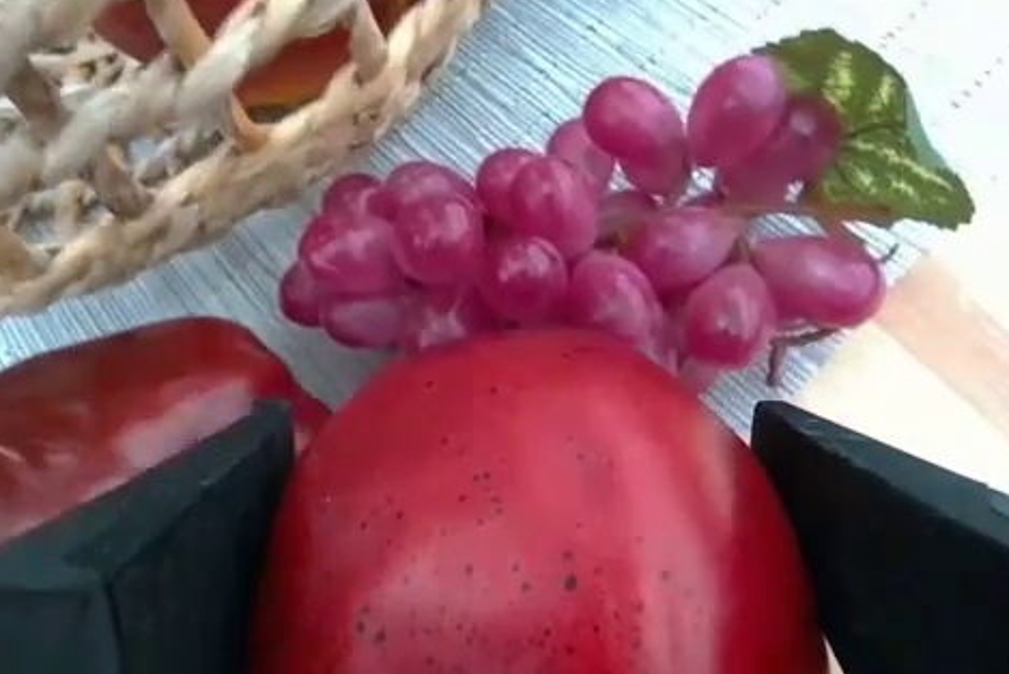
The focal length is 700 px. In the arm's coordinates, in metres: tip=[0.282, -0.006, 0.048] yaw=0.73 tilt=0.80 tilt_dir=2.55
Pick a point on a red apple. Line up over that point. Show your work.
Red apple: pixel (538, 530)
Going straight down, the gripper lands at: (535, 426)
Gap right in the picture ≈ 0.005 m
Gap up in the picture ≈ -0.019 m
Picture right, in the arm's axes = (cos(yaw), sin(yaw)) = (cos(0.73), sin(0.73)) = (0.745, 0.667)
Picture up, in the arm's axes = (-sin(yaw), cos(yaw)) = (-0.667, 0.745)
Move = gap right × picture right + gap up × picture up = 0.005 × (0.745, 0.667) + (-0.019) × (-0.667, 0.745) = (0.016, -0.011) m
New position = tip + move = (0.282, -0.006) + (0.016, -0.011) = (0.298, -0.017) m
Distance to move = √(0.016² + (-0.011)²) = 0.019 m
Lined up already (within 0.02 m)? 0.019 < 0.02, so yes
